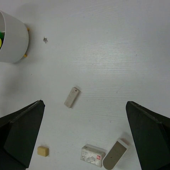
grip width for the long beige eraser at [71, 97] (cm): 2.3
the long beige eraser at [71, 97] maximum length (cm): 5.5
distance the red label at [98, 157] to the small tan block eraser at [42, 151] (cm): 17.7
